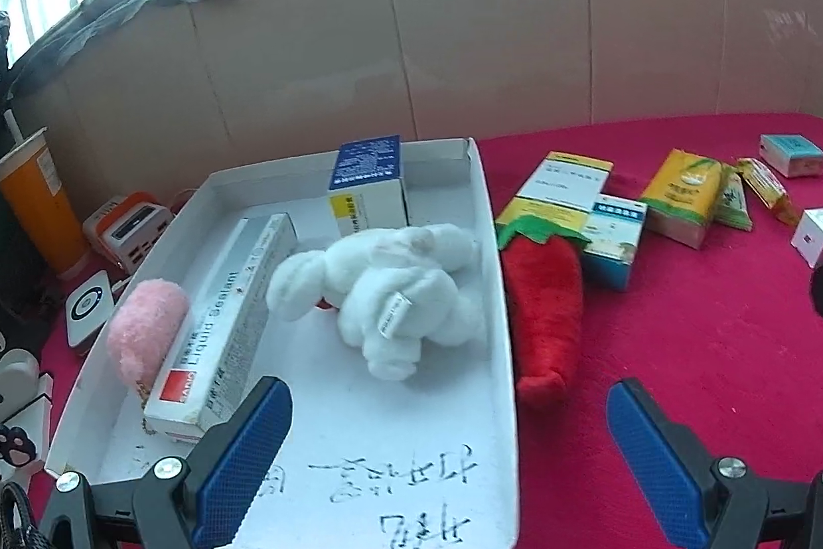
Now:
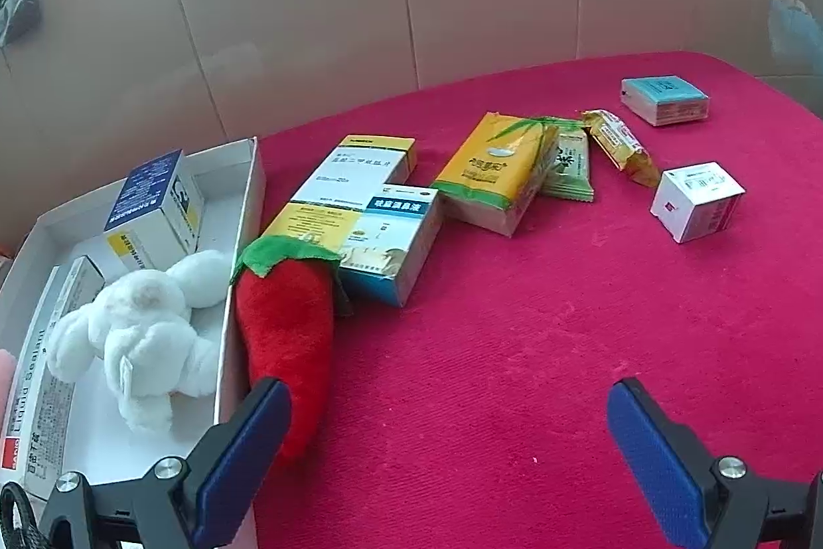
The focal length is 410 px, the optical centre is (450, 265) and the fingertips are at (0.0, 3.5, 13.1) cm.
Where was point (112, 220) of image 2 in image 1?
[337, 181]
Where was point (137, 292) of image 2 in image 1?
[416, 237]
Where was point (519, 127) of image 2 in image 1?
[703, 163]
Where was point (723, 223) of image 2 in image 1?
out of view
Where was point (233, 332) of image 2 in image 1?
[505, 288]
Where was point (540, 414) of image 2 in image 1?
[734, 379]
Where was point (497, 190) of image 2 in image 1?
[695, 210]
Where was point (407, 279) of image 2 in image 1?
[630, 269]
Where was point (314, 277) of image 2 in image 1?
[573, 253]
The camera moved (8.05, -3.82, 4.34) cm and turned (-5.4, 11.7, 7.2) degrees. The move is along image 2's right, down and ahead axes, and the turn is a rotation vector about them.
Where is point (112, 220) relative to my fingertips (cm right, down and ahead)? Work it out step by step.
Match in image 1: (337, 181)
Lens distortion: too large to triangulate
Estimated depth ≈ 19.6 cm
Right of the camera ≈ -21.8 cm
Down from the camera ≈ -2.9 cm
From the fingertips = (right, down, depth) − fingertips = (-21.8, -2.9, 19.6) − (0.0, 3.5, 13.1) = (-21.8, -6.4, 6.5) cm
If I closed now, would that point be between the fingertips? no
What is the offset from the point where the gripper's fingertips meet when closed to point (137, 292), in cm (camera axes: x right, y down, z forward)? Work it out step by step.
Match in image 1: (416, 237)
Lens distortion: too large to triangulate
Estimated depth ≈ 14.2 cm
Right of the camera ≈ -13.9 cm
Down from the camera ≈ 1.2 cm
From the fingertips = (right, down, depth) − fingertips = (-13.9, 1.2, 14.2) − (0.0, 3.5, 13.1) = (-13.9, -2.3, 1.1) cm
If I closed now, would that point be between the fingertips? no
